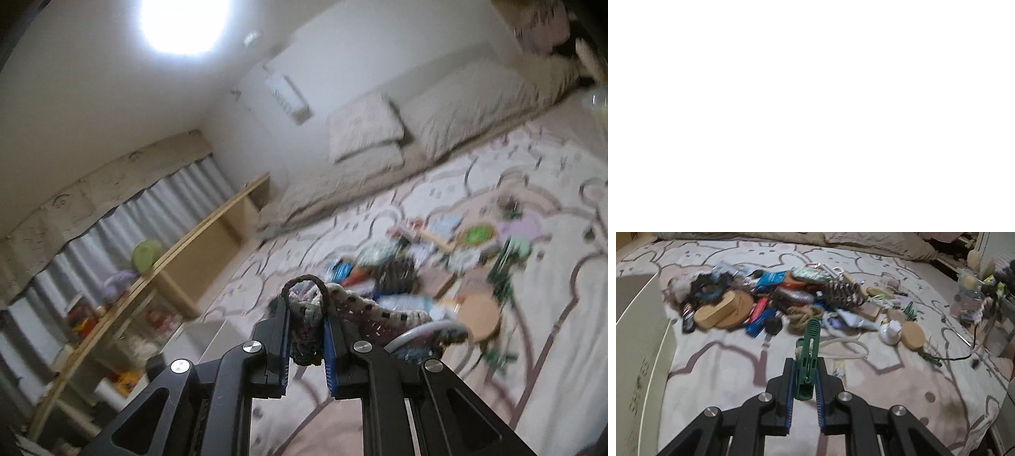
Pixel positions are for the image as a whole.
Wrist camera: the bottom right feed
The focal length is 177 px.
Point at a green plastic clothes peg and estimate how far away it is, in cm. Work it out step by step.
Position in the image: (808, 351)
Opposite edges: (795, 358), (817, 361)
Apparent size = √((817 − 795)² + (361 − 358)²) = 22 px
Actual size ≈ 1.4 cm
Depth = focal length × actual size / apparent size = 177 × 1.4 / 22 = 11.3 cm
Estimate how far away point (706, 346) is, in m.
0.248
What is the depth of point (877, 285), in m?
0.592
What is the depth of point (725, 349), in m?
0.256
